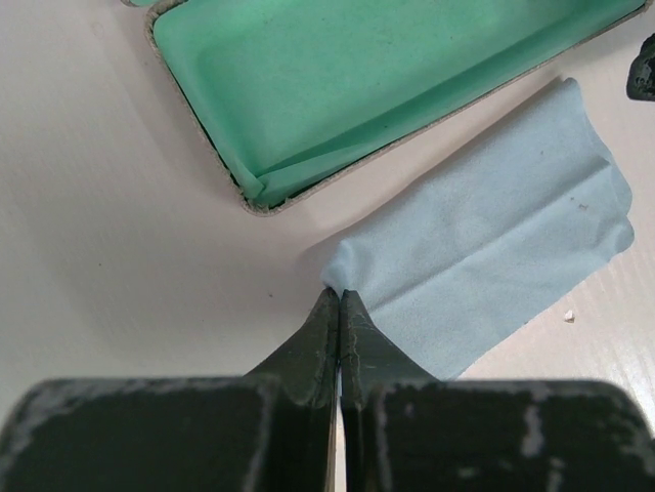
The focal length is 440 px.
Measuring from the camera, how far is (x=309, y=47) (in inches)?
5.71

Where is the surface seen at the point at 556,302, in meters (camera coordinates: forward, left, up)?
(0.170, -0.090, -0.022)

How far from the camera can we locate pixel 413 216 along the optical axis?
0.15 m

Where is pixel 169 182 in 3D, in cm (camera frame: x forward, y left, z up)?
(14.3, 5.0, 2.0)

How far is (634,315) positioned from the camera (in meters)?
0.18

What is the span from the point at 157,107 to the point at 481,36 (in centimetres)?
11.4

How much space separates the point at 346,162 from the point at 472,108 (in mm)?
56

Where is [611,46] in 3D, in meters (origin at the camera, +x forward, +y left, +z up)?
(0.166, -0.111, 0.078)

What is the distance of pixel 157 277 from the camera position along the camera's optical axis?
0.472 feet

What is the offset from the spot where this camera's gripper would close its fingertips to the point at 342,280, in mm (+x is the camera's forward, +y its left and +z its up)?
(2, -1, 7)

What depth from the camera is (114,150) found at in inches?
5.48

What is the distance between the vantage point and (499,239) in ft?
0.53

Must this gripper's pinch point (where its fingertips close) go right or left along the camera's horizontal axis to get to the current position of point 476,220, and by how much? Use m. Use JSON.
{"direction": "right", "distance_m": 0.050}

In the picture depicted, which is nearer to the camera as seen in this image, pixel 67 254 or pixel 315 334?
pixel 315 334

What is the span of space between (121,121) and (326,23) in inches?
2.87

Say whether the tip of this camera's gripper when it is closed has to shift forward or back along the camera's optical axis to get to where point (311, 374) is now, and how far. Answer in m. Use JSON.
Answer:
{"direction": "back", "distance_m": 0.071}

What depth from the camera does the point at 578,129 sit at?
0.538 ft

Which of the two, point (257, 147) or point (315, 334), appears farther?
point (257, 147)

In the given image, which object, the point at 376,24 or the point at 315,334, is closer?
the point at 315,334

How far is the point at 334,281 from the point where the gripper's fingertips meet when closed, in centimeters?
0.7

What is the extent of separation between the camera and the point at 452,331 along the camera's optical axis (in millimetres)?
162

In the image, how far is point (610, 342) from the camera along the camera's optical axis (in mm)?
176

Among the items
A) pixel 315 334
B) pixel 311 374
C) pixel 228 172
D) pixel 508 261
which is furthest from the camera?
pixel 508 261

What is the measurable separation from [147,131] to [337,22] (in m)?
0.07

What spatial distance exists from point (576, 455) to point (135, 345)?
14.1 centimetres

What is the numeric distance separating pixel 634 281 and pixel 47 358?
218 mm

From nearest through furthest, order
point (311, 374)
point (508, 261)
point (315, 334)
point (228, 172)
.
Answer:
point (311, 374) < point (315, 334) < point (228, 172) < point (508, 261)
